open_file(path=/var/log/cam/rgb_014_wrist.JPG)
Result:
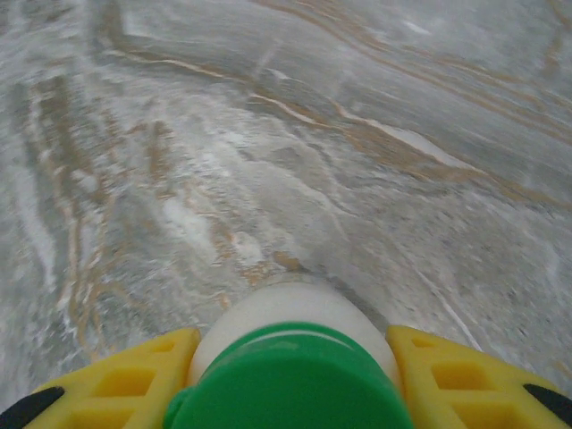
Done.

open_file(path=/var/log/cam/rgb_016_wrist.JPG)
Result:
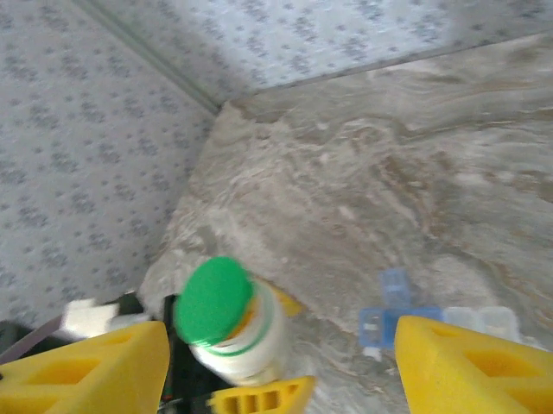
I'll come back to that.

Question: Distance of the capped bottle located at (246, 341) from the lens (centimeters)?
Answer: ~15.1 cm

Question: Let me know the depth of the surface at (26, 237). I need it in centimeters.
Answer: ~61.6 cm

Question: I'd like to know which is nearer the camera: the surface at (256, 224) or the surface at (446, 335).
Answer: the surface at (446, 335)

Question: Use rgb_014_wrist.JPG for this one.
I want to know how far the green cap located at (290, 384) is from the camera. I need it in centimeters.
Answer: ~5.5 cm

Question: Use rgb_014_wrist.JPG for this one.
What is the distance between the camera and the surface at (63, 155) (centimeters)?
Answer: ~18.4 cm

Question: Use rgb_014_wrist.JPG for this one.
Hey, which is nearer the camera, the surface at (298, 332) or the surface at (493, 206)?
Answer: the surface at (298, 332)

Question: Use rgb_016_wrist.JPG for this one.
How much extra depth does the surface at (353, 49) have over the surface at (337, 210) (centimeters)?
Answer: ~7.3 cm

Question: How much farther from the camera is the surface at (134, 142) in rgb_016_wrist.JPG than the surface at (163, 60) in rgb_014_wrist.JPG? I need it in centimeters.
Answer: 56.2 cm

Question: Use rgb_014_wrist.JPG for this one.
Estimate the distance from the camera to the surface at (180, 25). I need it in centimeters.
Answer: ~18.6 cm

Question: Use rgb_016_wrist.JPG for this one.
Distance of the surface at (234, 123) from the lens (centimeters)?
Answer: ~75.4 cm

